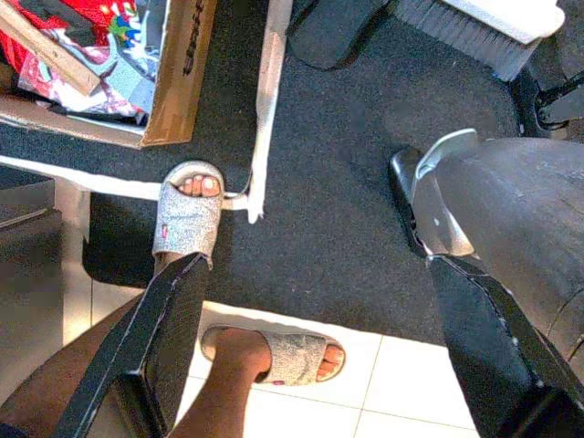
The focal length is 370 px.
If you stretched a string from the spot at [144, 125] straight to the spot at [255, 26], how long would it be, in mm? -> 232 mm.
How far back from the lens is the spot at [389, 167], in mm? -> 628 mm.
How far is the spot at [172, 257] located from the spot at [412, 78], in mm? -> 485 mm.
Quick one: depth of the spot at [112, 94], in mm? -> 538 mm.
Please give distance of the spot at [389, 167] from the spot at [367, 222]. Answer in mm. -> 102 mm.
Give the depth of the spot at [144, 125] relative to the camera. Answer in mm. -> 577 mm.
